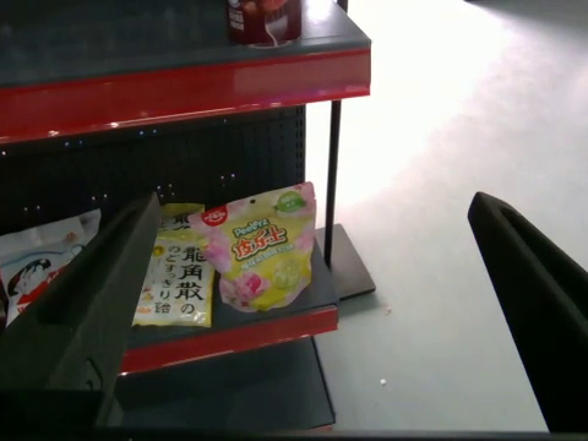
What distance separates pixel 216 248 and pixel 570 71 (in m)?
2.602

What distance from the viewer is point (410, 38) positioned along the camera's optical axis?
257.3 centimetres

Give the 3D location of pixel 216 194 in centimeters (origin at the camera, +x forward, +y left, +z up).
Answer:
(83.4, 16.0, 5.3)

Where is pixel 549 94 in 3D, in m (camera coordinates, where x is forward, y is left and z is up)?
(2.180, -1.351, 0.665)

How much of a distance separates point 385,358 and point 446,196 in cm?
76.6

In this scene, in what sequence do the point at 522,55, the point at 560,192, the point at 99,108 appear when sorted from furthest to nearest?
the point at 522,55 → the point at 560,192 → the point at 99,108

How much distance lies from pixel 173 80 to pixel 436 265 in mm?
1308

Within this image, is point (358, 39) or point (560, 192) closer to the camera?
point (358, 39)

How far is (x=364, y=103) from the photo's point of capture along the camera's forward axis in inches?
82.17

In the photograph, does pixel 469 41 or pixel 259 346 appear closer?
pixel 259 346

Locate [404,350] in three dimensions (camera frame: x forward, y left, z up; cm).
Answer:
(124.3, -33.8, -39.8)

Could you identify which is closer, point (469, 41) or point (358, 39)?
point (358, 39)

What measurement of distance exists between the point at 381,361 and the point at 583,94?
6.357 feet

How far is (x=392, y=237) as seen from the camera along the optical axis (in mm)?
1527

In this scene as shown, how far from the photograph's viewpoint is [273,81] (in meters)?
0.341

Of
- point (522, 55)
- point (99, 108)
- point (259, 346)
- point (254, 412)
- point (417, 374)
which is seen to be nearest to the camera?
point (99, 108)

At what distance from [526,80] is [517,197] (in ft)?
3.196

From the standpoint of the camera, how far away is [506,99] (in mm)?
2142

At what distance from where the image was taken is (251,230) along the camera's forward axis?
22.33 inches

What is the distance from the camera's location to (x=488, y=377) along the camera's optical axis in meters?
1.202

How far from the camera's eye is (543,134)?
1.970 m

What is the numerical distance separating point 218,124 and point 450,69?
2.005m

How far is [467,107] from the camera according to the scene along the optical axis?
209.1 cm
